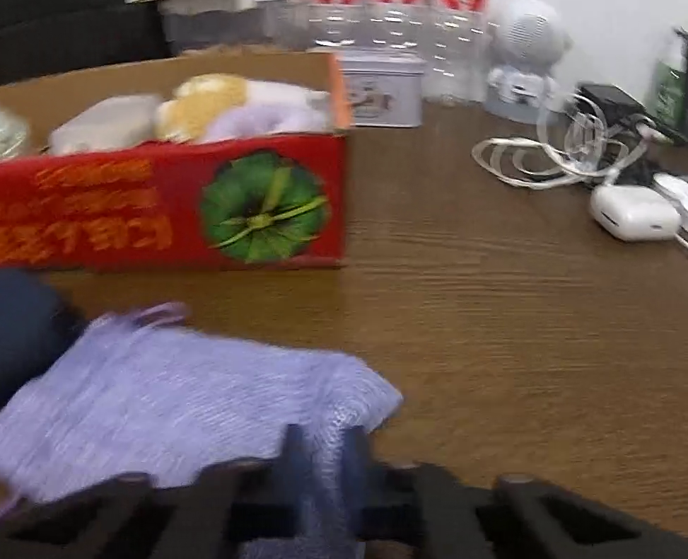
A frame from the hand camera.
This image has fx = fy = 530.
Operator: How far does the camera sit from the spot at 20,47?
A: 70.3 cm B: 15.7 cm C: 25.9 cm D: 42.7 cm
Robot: D
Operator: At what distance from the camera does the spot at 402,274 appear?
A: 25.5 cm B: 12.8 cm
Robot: A
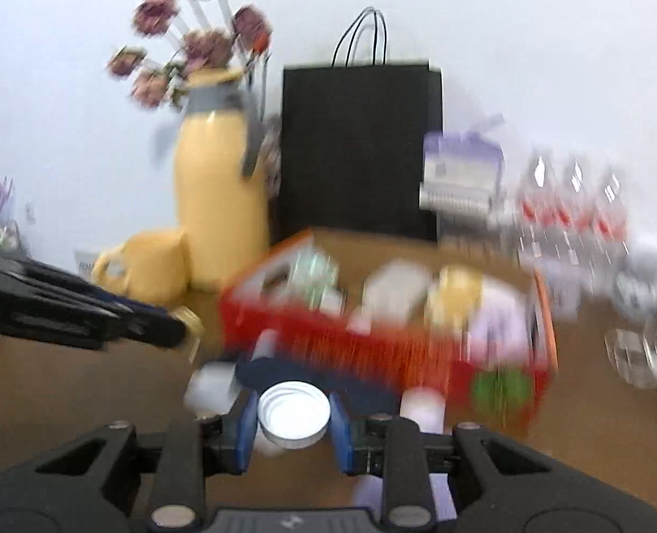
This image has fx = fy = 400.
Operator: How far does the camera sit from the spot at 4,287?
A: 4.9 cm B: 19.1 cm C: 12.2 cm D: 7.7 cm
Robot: C
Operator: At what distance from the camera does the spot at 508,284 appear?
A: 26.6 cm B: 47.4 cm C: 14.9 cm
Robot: B
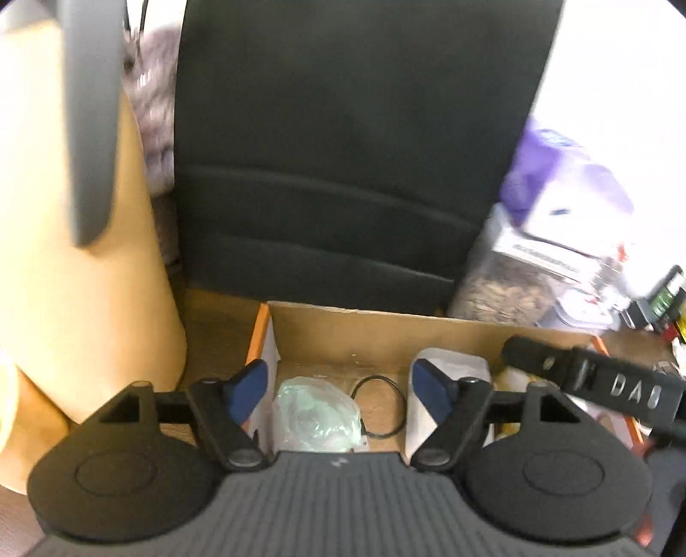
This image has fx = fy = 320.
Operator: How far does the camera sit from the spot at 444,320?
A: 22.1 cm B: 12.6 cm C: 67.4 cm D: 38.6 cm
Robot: A
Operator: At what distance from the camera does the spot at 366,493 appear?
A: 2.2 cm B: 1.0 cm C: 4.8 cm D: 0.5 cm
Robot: C
